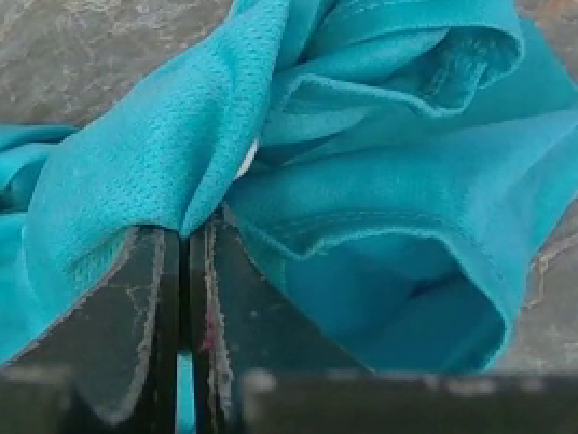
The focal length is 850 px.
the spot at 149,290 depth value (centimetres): 10
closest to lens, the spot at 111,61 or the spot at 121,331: spot at 121,331
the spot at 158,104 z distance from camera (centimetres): 14
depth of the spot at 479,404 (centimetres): 4
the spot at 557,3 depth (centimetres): 39
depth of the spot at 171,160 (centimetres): 14
